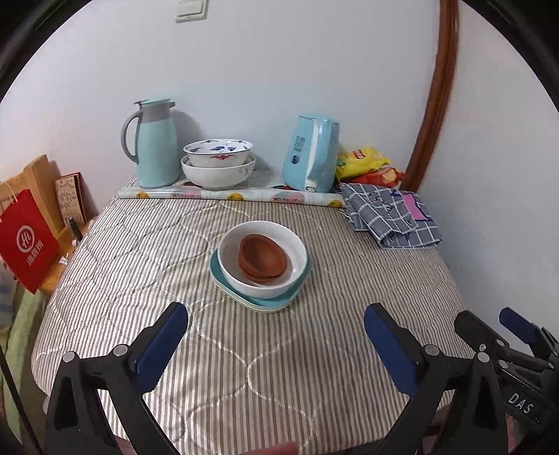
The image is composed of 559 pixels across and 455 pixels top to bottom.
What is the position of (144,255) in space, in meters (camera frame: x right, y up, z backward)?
(-0.249, -0.024, -0.351)

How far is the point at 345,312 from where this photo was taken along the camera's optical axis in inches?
12.63

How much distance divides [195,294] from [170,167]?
0.38m

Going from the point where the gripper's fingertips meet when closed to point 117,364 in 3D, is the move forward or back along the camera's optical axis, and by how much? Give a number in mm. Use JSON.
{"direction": "back", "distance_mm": 76}

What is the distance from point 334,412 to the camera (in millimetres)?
204

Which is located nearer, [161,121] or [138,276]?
[138,276]

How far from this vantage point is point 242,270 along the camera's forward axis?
28.5cm

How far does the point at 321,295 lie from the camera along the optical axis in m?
0.34

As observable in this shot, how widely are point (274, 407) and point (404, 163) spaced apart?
2.785 ft

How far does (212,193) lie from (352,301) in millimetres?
382

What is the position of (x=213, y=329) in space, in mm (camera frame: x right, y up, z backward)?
(-87, -119, -273)

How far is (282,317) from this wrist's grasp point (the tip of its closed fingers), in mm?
186

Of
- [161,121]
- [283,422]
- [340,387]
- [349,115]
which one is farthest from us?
[349,115]

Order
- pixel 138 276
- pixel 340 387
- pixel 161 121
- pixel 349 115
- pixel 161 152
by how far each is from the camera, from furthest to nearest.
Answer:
pixel 349 115 → pixel 161 152 → pixel 161 121 → pixel 138 276 → pixel 340 387

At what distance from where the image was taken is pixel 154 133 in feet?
1.37

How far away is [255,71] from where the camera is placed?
17.79 inches

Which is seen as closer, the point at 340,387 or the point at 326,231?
the point at 340,387

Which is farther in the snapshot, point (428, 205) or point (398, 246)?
point (428, 205)

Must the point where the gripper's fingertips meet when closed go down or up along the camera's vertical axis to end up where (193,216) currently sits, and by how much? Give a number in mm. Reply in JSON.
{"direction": "up", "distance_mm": 92}

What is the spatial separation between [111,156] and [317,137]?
2.213 ft

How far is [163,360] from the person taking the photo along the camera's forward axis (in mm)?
75

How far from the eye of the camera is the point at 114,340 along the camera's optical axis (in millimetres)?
225

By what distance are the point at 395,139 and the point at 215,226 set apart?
66.8 cm

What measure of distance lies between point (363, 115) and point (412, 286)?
20.82 inches

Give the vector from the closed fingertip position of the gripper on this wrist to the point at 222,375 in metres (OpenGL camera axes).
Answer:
(-0.068, -0.133, -0.099)

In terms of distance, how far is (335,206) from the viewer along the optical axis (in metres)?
0.53

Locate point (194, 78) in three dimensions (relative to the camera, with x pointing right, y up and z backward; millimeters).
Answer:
(-228, 461, -439)
